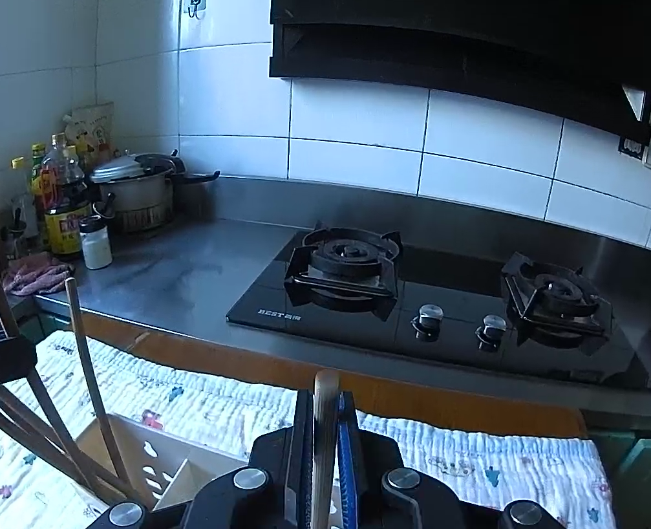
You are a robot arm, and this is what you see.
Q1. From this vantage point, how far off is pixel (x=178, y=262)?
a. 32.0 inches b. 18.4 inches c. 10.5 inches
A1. a

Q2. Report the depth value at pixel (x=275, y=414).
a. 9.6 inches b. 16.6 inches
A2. b

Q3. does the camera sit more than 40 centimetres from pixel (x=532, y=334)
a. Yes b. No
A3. a

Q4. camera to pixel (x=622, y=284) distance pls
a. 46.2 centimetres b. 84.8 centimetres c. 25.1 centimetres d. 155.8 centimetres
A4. b

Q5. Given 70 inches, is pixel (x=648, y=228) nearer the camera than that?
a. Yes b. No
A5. a

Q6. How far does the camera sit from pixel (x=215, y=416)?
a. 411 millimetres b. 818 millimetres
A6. a

